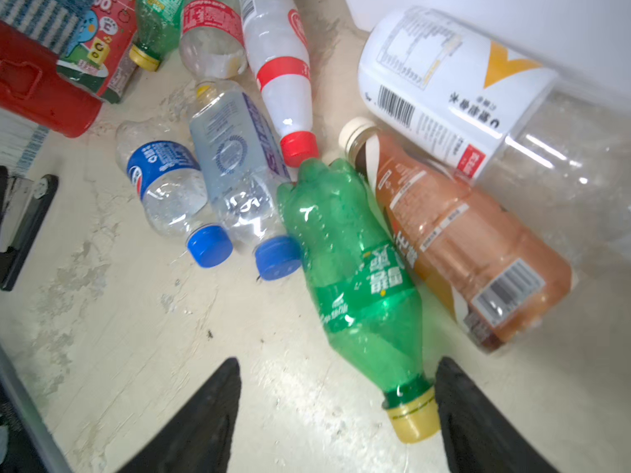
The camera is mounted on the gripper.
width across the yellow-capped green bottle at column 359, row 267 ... 56 mm.
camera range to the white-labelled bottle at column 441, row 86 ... 152 mm.
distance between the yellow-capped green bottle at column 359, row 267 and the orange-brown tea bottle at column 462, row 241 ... 54 mm.
